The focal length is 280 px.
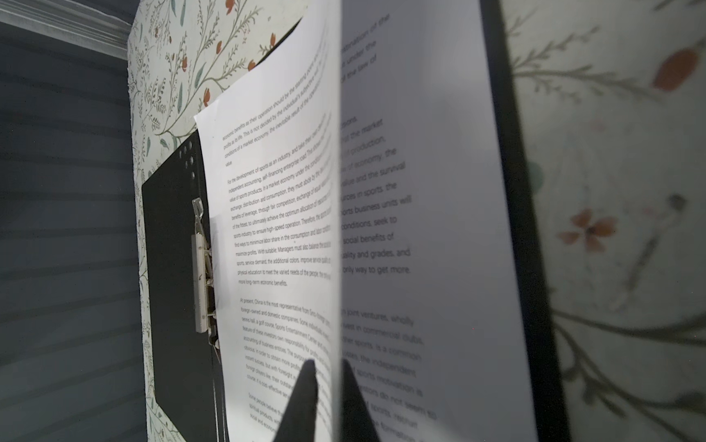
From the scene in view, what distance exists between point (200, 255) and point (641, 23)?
23.7cm

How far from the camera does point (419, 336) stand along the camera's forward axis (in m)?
0.11

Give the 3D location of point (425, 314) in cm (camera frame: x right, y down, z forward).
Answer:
(2.6, 3.3, 10.7)

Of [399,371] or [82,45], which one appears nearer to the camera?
[399,371]

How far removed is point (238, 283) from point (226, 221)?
4.6 centimetres

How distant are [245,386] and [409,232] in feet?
0.57

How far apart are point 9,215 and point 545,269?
2.102ft

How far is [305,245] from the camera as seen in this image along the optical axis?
0.15m

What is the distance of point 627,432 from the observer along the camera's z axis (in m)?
0.08

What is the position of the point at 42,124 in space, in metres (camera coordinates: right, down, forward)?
(-0.511, -0.148, 0.402)

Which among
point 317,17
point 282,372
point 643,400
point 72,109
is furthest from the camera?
point 72,109

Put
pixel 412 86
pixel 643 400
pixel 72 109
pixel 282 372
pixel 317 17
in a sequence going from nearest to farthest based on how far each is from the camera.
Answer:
1. pixel 643 400
2. pixel 412 86
3. pixel 317 17
4. pixel 282 372
5. pixel 72 109

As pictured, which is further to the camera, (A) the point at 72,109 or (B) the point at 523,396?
(A) the point at 72,109

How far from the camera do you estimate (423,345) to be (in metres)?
0.11

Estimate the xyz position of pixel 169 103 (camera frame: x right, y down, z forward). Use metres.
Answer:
(-0.220, -0.131, 0.308)

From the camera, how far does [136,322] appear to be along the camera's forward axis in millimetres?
474

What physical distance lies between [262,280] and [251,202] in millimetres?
51

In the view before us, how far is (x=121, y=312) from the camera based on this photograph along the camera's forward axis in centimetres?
45.9

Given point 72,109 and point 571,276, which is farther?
point 72,109

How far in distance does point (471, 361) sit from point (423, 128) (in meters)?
0.08

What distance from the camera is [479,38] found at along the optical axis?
9.3 cm

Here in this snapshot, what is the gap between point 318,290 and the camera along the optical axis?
146 millimetres

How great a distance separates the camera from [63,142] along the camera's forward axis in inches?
16.47
